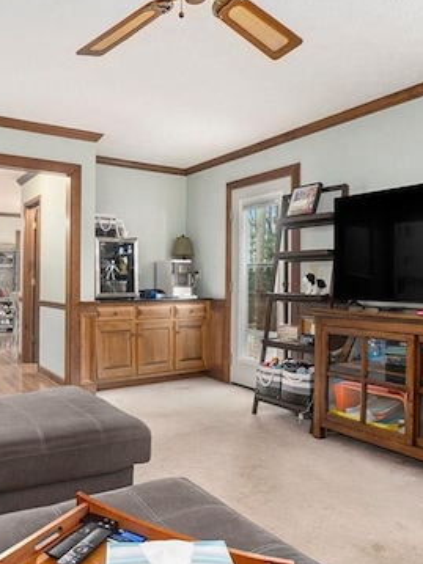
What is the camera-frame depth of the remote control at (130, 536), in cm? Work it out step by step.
Edge pixels: (109, 537), (146, 539)
Physical size parallel to the image plane ~ 9.2 cm
Size in the image = sqrt((146 - 109)**2 + (539 - 537)**2) = 37 px
Focal length ~ 460 px
Depth = focal length * physical size / size in the image = 460 * 9.2 / 37 = 114.4 cm
